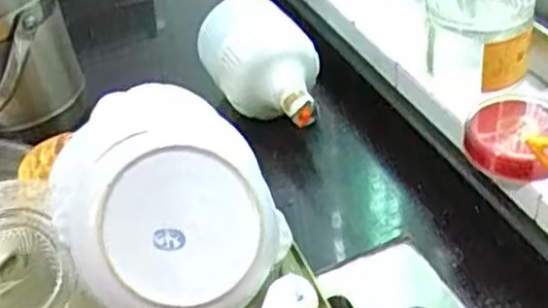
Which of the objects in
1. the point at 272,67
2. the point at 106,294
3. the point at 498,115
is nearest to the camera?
the point at 106,294

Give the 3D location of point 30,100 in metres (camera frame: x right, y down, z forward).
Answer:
(-0.246, -0.054, 0.719)

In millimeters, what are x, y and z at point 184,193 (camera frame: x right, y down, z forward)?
(-67, 30, 536)

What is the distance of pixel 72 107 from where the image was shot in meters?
0.749

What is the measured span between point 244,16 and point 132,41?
2.012 feet

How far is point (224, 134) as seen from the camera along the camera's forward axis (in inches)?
22.37

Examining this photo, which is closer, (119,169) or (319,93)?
(119,169)

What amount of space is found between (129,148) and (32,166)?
0.332 ft

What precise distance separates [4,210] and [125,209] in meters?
0.096

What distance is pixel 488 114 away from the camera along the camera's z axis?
588 mm

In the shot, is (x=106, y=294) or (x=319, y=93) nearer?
(x=106, y=294)

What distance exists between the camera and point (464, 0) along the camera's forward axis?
567 millimetres

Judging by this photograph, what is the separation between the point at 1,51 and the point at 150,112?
21.7 cm

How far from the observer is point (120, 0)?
1.153m

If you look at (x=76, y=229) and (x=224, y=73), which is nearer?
(x=76, y=229)

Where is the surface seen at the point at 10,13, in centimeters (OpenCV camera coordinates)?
(-24.4, -13.0, 65.5)

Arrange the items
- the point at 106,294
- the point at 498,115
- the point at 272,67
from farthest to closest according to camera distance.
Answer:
the point at 272,67 > the point at 498,115 > the point at 106,294

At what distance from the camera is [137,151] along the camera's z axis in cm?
54.5

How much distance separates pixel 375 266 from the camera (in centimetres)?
60.0

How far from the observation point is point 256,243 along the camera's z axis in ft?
1.790

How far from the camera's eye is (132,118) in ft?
1.910

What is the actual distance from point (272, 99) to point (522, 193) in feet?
0.859

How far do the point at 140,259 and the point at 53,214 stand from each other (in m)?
0.075
